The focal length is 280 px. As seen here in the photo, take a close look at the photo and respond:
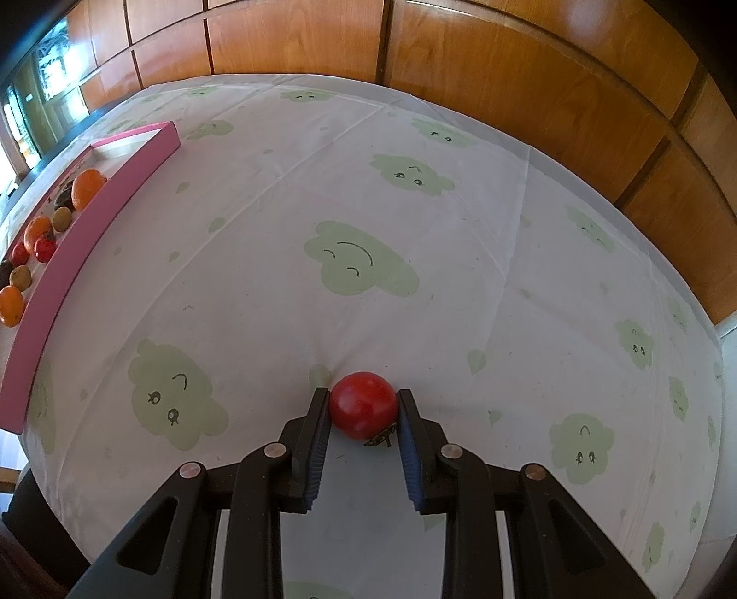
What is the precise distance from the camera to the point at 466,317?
147 mm

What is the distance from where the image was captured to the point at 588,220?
0.209 metres

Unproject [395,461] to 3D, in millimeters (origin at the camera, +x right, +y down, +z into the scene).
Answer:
(14, 61, 113)

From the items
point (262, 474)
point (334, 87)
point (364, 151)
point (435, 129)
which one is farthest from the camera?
point (334, 87)

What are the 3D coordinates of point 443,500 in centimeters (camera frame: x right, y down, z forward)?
(2.2, 4.9, 6.5)

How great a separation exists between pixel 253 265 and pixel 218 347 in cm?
5.0

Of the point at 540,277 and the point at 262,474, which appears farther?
the point at 540,277

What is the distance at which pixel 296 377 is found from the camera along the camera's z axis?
125 millimetres

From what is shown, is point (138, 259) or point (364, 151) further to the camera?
point (364, 151)

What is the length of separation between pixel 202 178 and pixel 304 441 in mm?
208

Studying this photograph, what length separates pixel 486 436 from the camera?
0.396ft

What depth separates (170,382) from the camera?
4.53 inches

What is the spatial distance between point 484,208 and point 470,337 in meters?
0.111

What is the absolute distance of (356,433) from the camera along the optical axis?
105 millimetres

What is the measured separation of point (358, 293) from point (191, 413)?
4.09 inches

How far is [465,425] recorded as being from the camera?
0.402 ft

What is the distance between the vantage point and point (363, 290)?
148mm

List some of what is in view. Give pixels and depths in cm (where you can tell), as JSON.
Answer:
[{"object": "box", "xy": [98, 215]}, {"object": "red tomato", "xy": [363, 405], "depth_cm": 10.4}]
